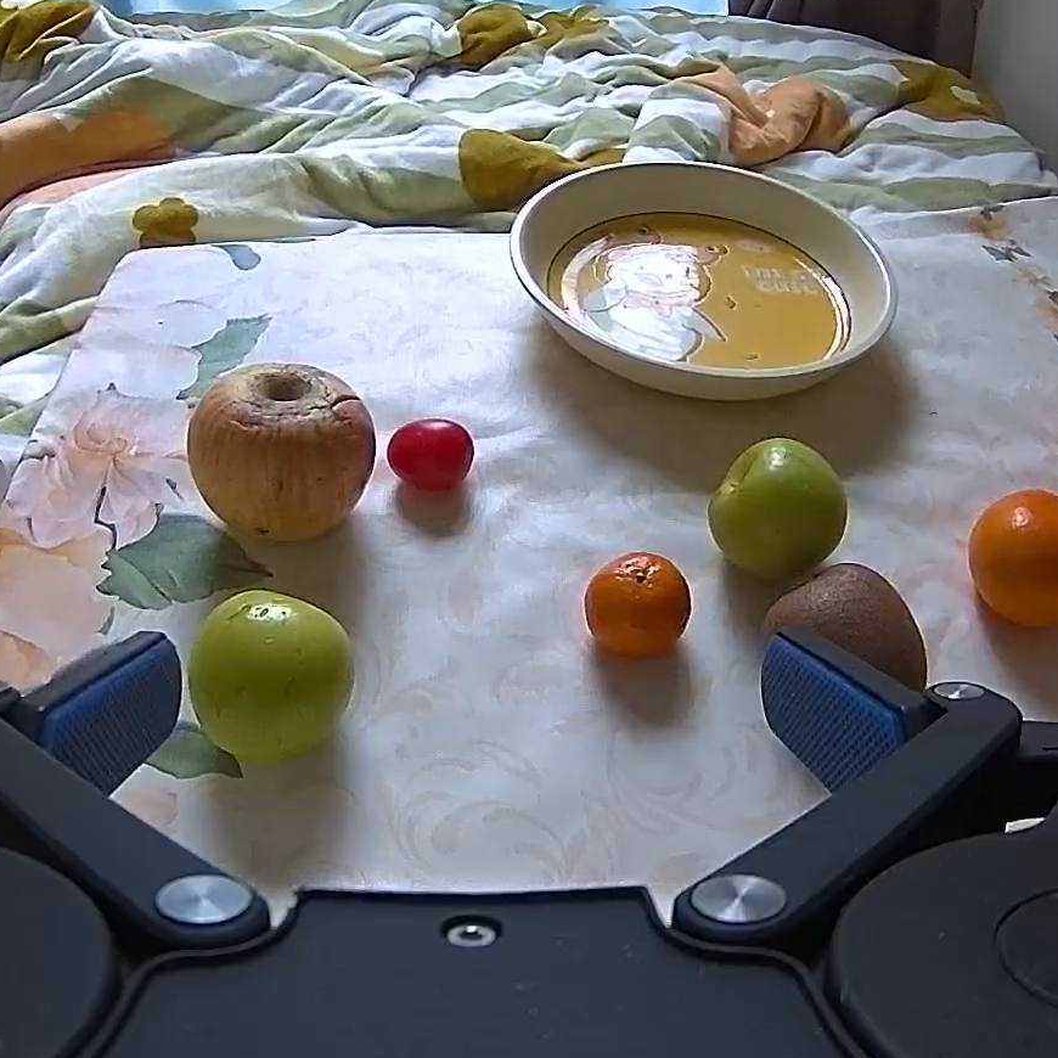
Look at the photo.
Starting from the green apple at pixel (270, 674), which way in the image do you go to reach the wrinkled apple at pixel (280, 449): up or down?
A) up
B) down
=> A)
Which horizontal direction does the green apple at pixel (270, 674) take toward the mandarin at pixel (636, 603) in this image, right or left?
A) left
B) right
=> B)
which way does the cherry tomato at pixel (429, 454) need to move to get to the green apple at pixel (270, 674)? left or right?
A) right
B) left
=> B)
